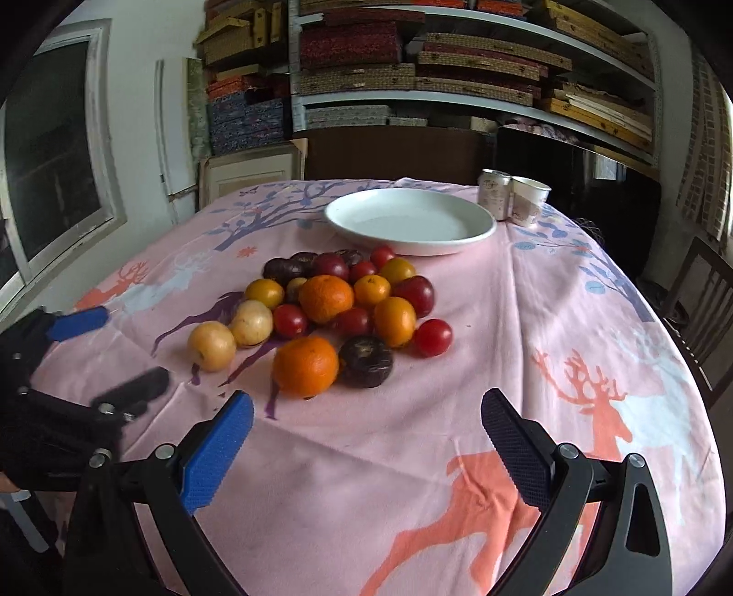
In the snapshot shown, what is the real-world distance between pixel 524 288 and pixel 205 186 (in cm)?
162.0

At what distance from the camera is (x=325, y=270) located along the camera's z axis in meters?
0.27

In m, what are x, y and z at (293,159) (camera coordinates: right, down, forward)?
(-0.353, -0.724, 1.165)

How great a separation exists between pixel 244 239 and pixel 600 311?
1.681 ft

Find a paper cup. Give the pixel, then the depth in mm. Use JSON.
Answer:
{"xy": [527, 202], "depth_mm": 416}

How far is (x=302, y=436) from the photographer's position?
16.1 cm

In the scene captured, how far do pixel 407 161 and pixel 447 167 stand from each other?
0.18m

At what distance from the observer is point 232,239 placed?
16.61 inches

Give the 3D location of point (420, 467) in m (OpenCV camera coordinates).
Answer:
(0.031, 0.090, 0.146)

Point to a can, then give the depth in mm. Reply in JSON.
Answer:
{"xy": [494, 193], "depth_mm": 439}

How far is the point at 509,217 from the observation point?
46.9 centimetres

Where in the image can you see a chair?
[701, 294]

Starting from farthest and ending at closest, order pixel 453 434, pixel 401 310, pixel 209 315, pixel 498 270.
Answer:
pixel 498 270 > pixel 209 315 > pixel 401 310 > pixel 453 434

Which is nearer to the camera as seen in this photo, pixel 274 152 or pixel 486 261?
pixel 486 261

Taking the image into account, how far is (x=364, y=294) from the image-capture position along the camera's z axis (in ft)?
0.81

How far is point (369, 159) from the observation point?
1.16 m

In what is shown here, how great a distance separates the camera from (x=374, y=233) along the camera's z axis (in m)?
0.40

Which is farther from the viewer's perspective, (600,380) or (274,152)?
(274,152)

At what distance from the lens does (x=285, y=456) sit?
15.1 centimetres

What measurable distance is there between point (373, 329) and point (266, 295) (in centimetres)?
10.5

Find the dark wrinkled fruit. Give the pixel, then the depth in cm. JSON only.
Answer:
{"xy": [365, 360], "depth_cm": 19.4}
